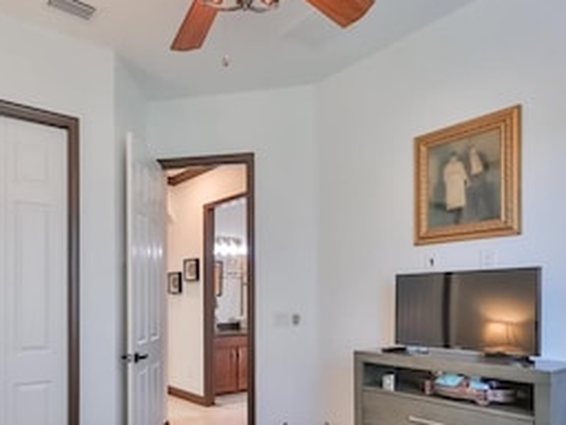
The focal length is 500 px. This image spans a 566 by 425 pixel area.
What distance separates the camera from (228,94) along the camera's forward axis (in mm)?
3728

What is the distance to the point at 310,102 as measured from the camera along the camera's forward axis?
3.71 metres

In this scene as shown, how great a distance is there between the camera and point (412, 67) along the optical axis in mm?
3187

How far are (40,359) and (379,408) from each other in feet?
6.05

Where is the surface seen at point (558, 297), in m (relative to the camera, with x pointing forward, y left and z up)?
(2.44, -1.19, -0.42)

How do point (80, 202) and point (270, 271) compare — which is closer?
point (80, 202)

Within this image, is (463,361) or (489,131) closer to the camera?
(463,361)

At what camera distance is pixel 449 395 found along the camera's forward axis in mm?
2346

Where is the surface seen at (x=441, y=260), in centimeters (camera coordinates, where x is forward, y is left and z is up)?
(287, -81, -30)

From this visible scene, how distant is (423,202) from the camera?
299 cm

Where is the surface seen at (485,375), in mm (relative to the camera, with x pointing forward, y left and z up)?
(2196, -827, -716)

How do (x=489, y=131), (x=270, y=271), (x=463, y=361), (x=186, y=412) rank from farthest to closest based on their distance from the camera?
(x=186, y=412) → (x=270, y=271) → (x=489, y=131) → (x=463, y=361)

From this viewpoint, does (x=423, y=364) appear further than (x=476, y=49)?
No

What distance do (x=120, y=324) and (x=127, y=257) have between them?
0.42 meters

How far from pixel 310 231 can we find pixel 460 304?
1.25 metres

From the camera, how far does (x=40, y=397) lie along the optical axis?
247 cm

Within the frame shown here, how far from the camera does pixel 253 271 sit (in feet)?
11.5

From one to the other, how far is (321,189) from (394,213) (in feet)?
2.02

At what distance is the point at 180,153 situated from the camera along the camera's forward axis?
3662 millimetres

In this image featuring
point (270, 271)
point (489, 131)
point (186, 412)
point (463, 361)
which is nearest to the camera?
point (463, 361)

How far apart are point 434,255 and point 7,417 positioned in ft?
8.16

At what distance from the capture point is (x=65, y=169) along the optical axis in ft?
9.21

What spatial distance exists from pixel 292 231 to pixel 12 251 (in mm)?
1856
